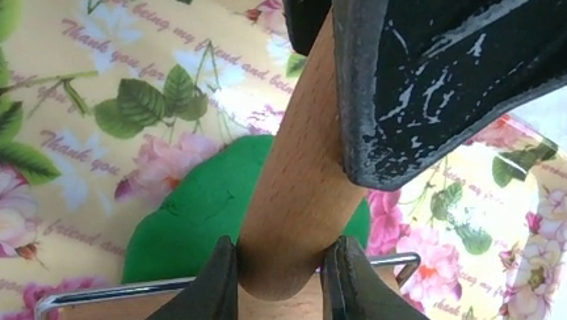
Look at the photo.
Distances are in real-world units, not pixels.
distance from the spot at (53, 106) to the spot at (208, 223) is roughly 61 mm
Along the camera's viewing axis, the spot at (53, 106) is 178 mm out.
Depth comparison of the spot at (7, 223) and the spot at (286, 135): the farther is the spot at (7, 223).
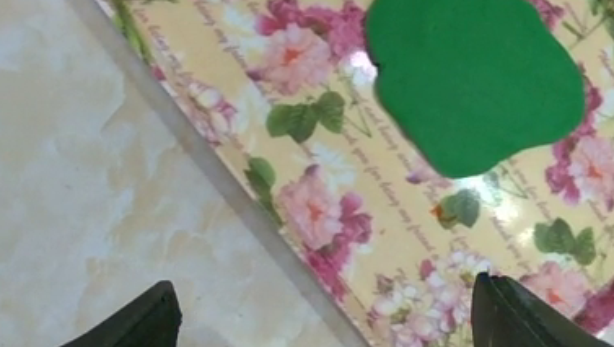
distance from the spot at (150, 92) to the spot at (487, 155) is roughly 157 mm
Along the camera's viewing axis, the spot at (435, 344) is 323 mm out.
